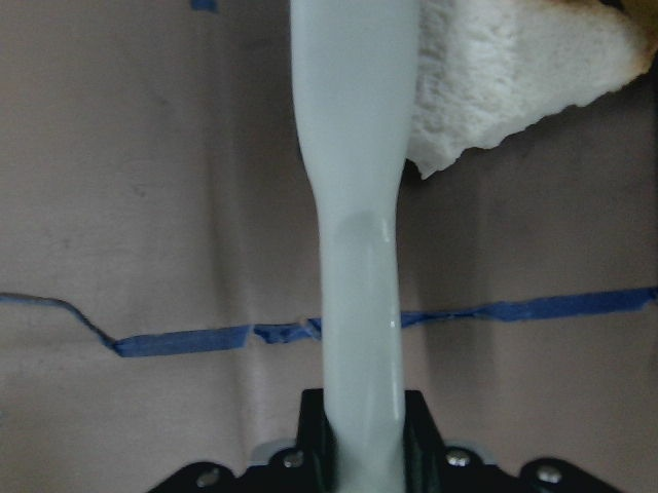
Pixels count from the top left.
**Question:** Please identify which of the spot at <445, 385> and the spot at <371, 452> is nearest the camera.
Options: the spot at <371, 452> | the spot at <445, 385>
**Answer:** the spot at <371, 452>

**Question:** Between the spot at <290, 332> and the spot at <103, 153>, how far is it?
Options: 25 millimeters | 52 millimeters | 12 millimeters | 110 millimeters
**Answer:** 110 millimeters

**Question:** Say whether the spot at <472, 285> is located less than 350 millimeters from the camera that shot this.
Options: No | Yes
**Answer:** Yes

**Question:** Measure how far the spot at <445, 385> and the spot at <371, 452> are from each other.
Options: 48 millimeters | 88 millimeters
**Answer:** 88 millimeters

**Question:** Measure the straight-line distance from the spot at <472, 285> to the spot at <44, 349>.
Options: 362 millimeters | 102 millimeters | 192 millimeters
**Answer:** 192 millimeters

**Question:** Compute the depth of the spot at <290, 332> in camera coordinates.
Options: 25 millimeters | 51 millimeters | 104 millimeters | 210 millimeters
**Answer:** 210 millimeters

